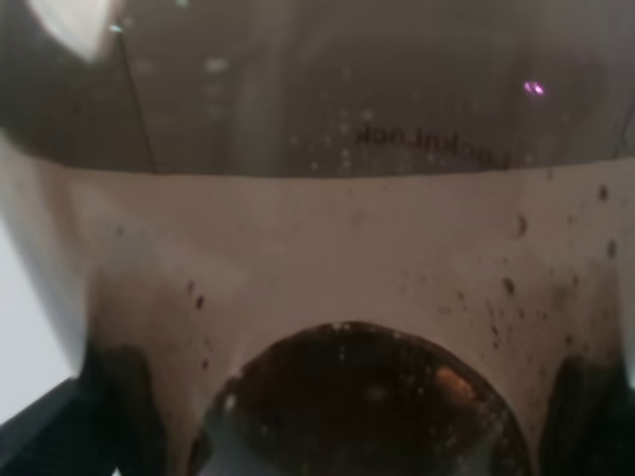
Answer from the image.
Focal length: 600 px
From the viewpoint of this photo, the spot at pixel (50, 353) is 23.9 centimeters away.
